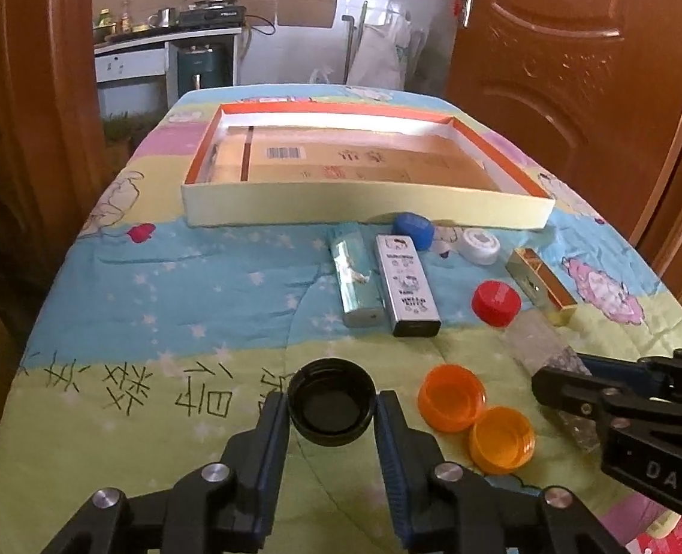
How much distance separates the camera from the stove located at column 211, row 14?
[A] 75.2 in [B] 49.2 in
[B]

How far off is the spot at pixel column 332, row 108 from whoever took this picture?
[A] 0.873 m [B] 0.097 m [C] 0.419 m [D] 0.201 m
[C]

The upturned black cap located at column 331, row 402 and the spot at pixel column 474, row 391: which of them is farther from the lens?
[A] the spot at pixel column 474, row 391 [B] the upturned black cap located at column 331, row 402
[A]

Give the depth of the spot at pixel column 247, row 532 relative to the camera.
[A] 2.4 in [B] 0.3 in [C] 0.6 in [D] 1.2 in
[A]

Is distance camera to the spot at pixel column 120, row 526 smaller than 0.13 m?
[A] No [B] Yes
[B]

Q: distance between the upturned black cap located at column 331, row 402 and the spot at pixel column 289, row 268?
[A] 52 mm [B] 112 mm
[B]

